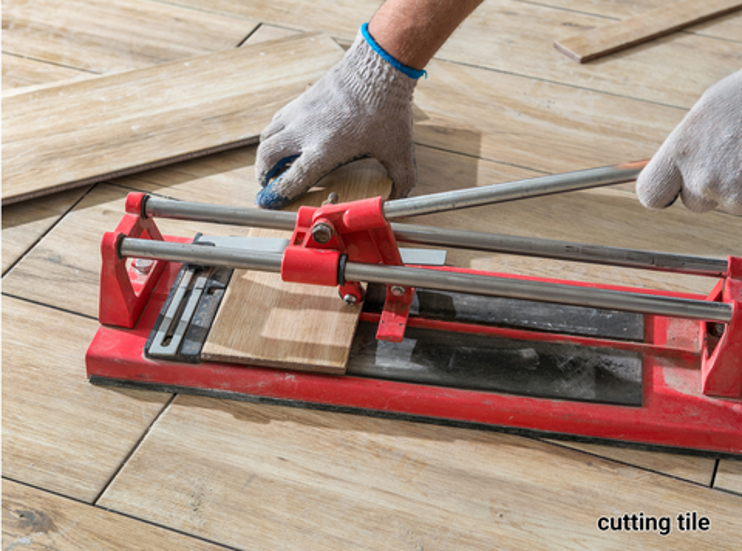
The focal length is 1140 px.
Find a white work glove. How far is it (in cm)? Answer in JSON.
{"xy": [342, 126], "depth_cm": 108.0}
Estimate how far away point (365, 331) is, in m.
0.973
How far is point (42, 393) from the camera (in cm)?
96.0
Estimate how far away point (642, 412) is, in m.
0.916
